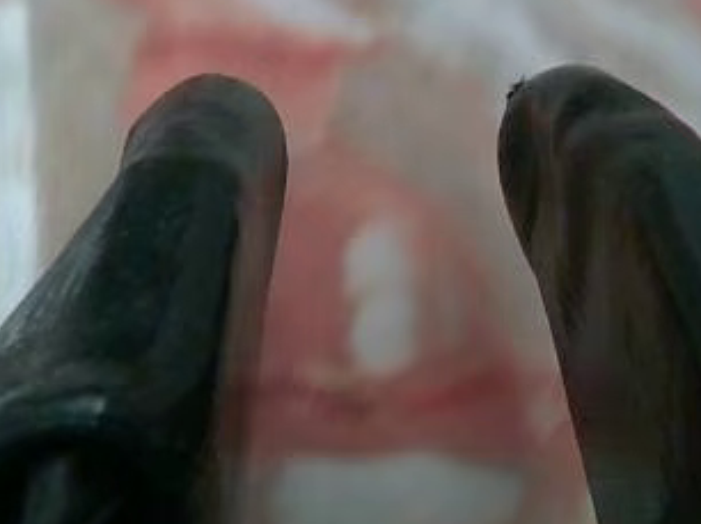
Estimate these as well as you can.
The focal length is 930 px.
Measured in 3D, the distance from pixel (289, 24) to pixel (333, 337) is 6 centimetres.
Along the optical axis, pixel (289, 24) is offset behind pixel (624, 216) by 10 centimetres.
The z-distance from the camera to pixel (331, 348) is 14 centimetres.
The camera sees pixel (569, 12) at a depth of 20 centimetres.
Ranking pixel (333, 337) and pixel (576, 21) by depth, the farther comes out as pixel (576, 21).
The z-distance from the camera to pixel (560, 346) is 10 centimetres.
The vector from pixel (624, 216) to pixel (569, 12) has a length of 14 centimetres.
